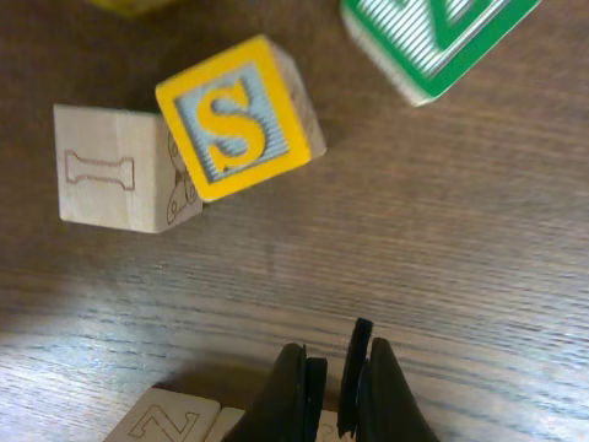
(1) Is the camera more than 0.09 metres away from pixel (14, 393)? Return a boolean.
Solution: true
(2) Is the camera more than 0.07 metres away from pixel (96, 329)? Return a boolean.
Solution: true
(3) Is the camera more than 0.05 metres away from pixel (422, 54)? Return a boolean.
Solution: true
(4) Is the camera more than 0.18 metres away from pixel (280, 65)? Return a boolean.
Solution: false
